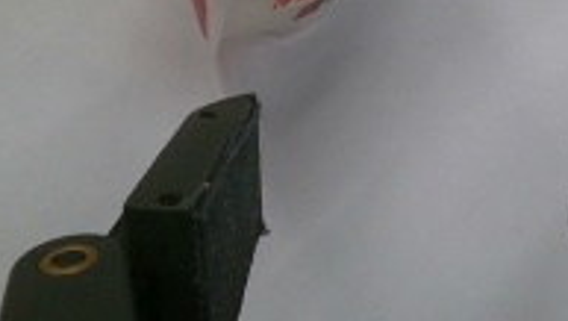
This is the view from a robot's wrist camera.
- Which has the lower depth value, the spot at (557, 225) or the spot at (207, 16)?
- The spot at (207, 16).
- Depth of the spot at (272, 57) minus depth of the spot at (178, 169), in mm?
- 97mm.
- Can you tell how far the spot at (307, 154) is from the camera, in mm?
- 172mm.
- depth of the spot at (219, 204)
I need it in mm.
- 82mm.
